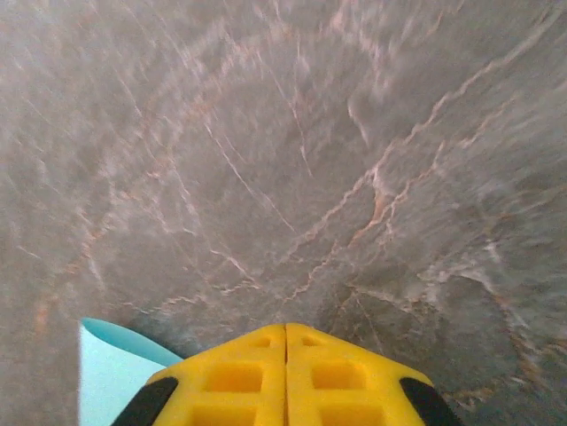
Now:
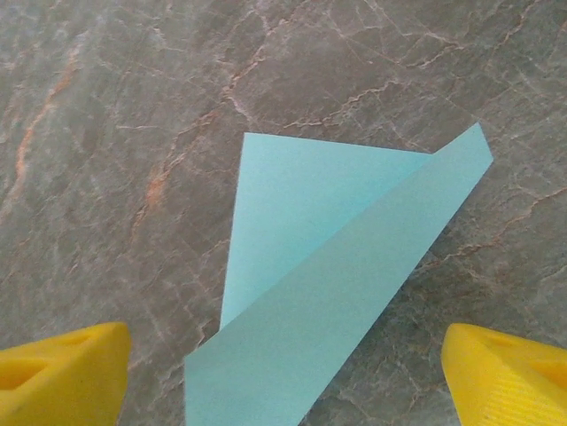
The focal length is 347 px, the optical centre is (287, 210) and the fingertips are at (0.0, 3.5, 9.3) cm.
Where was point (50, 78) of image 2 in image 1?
out of view
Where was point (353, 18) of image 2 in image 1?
[175, 214]
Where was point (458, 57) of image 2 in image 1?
[253, 296]
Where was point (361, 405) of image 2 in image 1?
out of view
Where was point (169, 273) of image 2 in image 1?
[49, 398]
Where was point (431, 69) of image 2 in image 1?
[231, 299]
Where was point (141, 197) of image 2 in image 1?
[32, 320]
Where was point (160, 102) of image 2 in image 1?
[44, 236]
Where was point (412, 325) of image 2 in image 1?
out of view
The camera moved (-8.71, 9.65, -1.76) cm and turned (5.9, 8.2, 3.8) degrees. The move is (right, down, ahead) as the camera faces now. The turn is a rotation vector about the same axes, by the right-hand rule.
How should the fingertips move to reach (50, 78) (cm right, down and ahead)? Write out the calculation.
Same point in image 1: out of view, so can't triangulate
Estimated depth ≈ 21.1 cm
Right of the camera ≈ -14.6 cm
Down from the camera ≈ -8.1 cm
Offset = (right, down, depth) − fingertips = (-14.6, -8.1, 21.1) − (0.0, 3.5, 9.3) = (-14.6, -11.6, 11.8) cm
Between the fingers? no
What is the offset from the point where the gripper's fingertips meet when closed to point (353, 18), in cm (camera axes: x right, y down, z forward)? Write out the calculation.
Same point in image 1: (175, 214)
Lens distortion: small
Without the rotation = (175, 214) rotated by (-5.9, -8.2, -3.8) degrees = (118, 261)
Shift in y = 261 − 18 = 243 px
Pixels from centre = 261 − 210 = 51 px
Depth = (focal length × move down − pixels from centre × move ahead) ÷ shift = (347 × 9.65 − 51 × (-1.76)) ÷ 243 = (3348.55 − (-89.76)) ÷ 243 = 3438.31 ÷ 243 = 14.1 cm
Right of the camera = (x − centre x) × depth ÷ focal length = (353 − 287) × 14.1 ÷ 347 = 2.7 cm
Down from the camera = (y − centre y) × depth ÷ focal length = (18 − 210) × 14.1 ÷ 347 = -7.8 cm
Offset = (right, down, depth) − fingertips = (2.7, -7.8, 14.1) − (0.0, 3.5, 9.3) = (2.7, -11.3, 4.8) cm
Between the fingers? no
